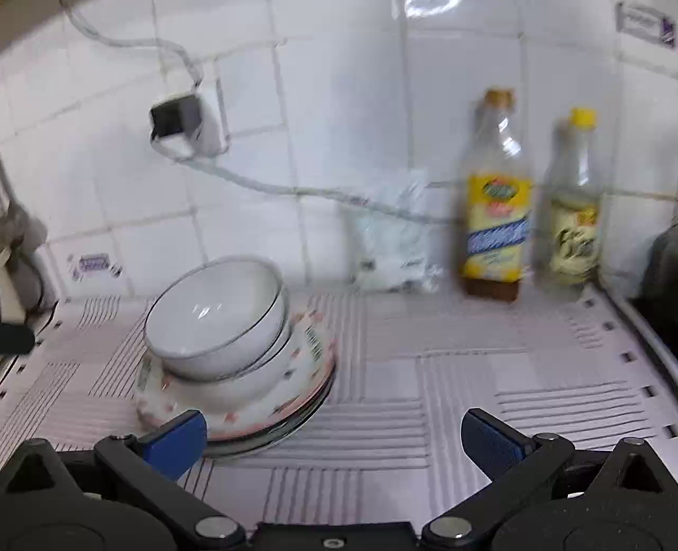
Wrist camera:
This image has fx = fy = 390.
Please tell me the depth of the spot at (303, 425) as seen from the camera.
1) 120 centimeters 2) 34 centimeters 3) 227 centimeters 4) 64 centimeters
2) 34 centimeters
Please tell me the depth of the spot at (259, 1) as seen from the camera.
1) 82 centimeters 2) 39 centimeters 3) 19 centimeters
2) 39 centimeters
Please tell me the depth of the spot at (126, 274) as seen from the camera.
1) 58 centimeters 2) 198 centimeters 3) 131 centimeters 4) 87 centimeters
1) 58 centimeters
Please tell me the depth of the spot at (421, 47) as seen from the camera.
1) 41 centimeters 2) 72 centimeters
1) 41 centimeters
